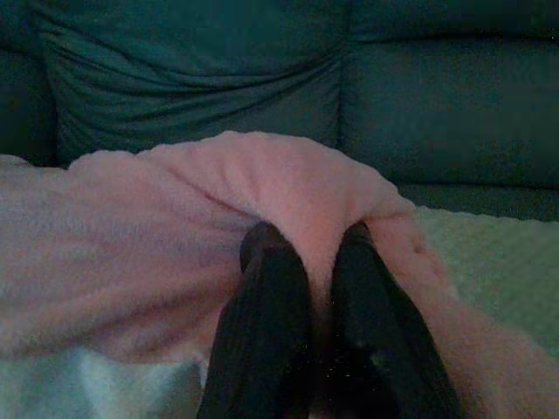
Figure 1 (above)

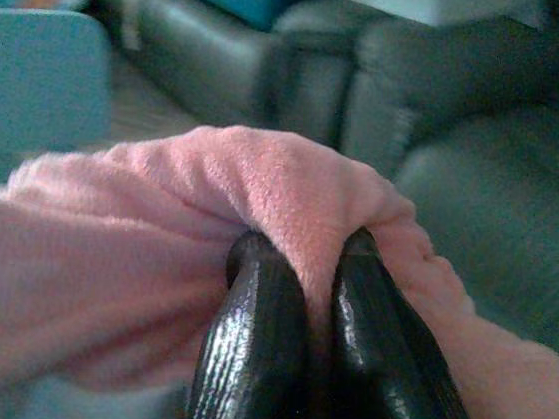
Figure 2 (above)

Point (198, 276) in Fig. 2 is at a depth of 0.097 meters.
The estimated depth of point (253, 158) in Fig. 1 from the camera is 0.105 meters.
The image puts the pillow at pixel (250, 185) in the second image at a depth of 0.089 meters.
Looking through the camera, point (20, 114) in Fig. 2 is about 0.537 meters away.
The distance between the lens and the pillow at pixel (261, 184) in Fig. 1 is 0.094 meters.
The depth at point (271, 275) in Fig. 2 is 0.067 meters.
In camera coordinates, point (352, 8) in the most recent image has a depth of 0.837 meters.
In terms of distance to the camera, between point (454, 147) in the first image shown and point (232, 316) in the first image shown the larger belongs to point (454, 147) in the first image shown.
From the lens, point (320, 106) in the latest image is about 0.905 meters away.
